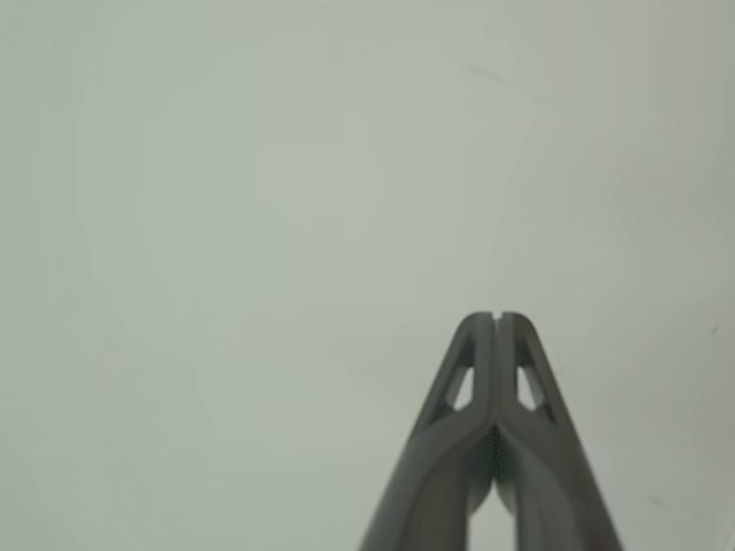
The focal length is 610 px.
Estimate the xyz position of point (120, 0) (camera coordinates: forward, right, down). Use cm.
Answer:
(54.9, -20.1, -22.7)

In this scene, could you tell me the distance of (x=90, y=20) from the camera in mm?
560

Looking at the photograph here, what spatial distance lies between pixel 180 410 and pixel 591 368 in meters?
0.479

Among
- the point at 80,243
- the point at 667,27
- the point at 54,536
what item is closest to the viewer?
the point at 667,27

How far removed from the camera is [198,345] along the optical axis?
0.706 meters

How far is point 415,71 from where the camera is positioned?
0.535 m

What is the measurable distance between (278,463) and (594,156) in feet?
1.736

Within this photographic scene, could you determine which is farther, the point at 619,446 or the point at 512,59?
the point at 619,446

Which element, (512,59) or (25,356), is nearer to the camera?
(512,59)

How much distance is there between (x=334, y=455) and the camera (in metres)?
0.759

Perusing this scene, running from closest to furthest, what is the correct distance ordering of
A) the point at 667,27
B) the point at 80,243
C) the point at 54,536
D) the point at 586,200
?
1. the point at 667,27
2. the point at 586,200
3. the point at 80,243
4. the point at 54,536

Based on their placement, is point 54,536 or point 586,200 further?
point 54,536

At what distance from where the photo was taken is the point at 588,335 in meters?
0.631

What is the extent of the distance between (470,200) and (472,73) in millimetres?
119

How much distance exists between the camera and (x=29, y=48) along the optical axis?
57.9cm

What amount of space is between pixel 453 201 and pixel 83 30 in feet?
1.131

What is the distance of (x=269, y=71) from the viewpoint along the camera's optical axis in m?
0.557

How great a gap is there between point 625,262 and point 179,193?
446mm

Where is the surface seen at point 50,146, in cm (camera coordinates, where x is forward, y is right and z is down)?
(61.8, -28.5, -11.7)

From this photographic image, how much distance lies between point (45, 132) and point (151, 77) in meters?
0.117

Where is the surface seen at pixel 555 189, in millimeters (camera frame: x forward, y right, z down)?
(562, 178, -84)

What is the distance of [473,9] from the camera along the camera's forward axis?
0.504 meters

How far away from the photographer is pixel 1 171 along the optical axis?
2.086 feet
